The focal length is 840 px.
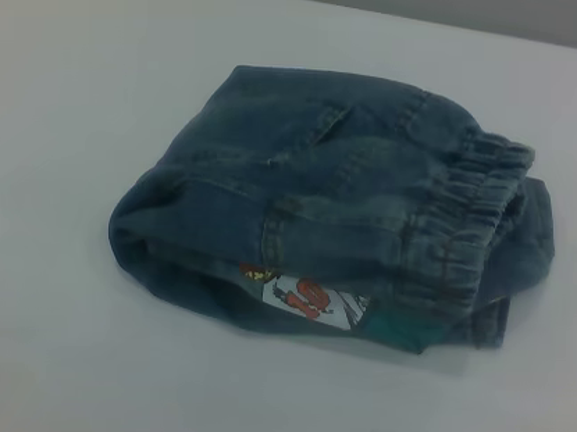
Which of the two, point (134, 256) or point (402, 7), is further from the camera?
point (402, 7)

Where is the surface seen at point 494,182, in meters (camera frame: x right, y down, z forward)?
(0.118, -0.019, 0.500)

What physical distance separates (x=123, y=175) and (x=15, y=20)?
23.6 centimetres

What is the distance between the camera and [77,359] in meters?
0.50

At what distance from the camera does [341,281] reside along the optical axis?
0.47 m

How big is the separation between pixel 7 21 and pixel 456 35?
1.312 ft

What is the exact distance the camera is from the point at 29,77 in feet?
2.31

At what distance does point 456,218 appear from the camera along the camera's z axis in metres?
0.47

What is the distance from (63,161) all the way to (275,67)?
205mm

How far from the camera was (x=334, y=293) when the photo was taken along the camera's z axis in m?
0.48

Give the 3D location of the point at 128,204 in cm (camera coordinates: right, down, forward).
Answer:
(-10.0, -0.7, 52.4)

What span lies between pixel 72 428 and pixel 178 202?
14.5 centimetres

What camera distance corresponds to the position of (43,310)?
1.718 ft

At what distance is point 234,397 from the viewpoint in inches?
19.34

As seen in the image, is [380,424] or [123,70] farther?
[123,70]

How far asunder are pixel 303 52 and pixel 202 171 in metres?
0.27

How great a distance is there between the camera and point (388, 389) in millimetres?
503

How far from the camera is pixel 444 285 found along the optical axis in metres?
0.46

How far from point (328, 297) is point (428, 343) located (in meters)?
0.07

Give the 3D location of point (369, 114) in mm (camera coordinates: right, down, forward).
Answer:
(55, -69, 589)

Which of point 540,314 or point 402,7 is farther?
point 402,7
